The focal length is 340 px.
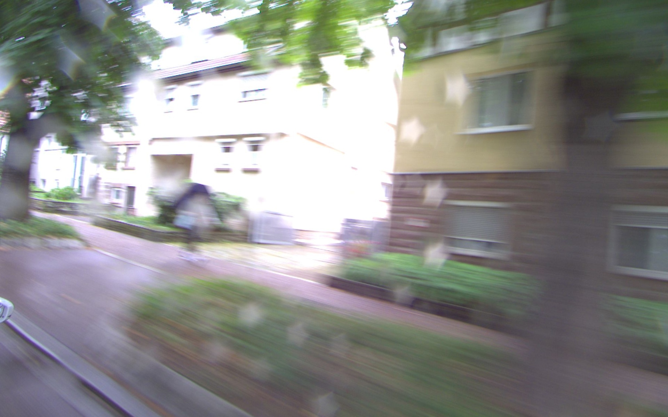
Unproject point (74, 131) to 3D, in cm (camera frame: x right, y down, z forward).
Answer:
(-537, -171, 707)

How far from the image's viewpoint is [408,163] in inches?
343

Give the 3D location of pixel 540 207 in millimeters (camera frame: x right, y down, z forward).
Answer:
(1264, -58, 2115)

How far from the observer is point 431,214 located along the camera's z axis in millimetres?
8279

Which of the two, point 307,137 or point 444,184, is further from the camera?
point 307,137

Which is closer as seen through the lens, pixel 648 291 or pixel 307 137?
pixel 648 291

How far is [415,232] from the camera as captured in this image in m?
8.50

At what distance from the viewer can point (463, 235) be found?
26.1ft

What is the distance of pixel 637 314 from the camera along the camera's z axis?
6.48ft

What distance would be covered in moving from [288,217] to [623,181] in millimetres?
11930

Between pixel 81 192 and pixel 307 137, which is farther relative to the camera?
pixel 81 192

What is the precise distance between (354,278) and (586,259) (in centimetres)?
483

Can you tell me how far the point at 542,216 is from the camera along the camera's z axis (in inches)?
83.5

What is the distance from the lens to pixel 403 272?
21.1ft

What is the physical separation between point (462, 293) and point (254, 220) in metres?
8.26

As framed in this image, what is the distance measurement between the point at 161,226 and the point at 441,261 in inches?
342

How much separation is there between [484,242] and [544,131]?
6047 mm

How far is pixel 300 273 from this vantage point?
7.84m

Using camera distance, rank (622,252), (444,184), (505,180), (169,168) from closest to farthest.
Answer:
(622,252), (505,180), (444,184), (169,168)

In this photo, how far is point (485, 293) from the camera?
550cm

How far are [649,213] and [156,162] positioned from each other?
61.6ft

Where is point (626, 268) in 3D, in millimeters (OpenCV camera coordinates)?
(1649, 277, 1943)

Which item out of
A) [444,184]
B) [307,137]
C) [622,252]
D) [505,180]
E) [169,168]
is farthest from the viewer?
[169,168]
